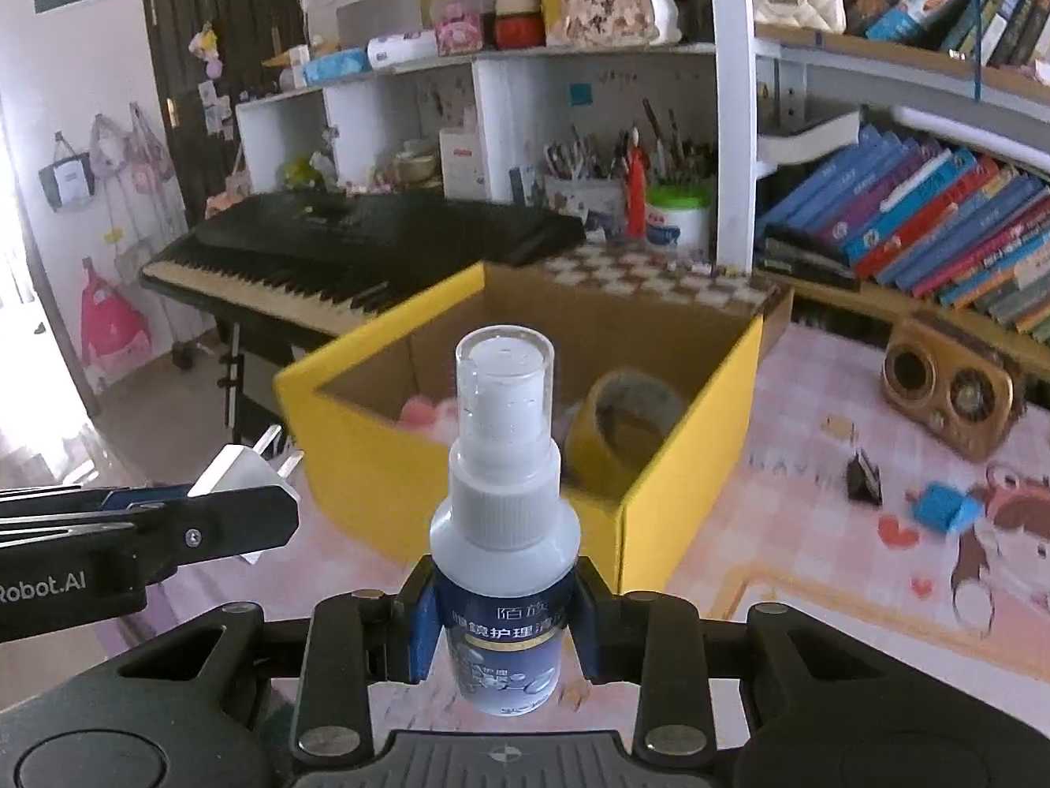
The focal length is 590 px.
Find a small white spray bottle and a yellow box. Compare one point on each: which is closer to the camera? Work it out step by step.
Small white spray bottle: pixel (504, 533), depth ≈ 10.2 cm
Yellow box: pixel (376, 476), depth ≈ 32.9 cm
Comparison: 10.2 < 32.9
Closer to the camera: small white spray bottle
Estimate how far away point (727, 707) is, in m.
0.262
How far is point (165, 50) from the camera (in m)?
1.707
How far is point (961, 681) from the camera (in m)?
0.240
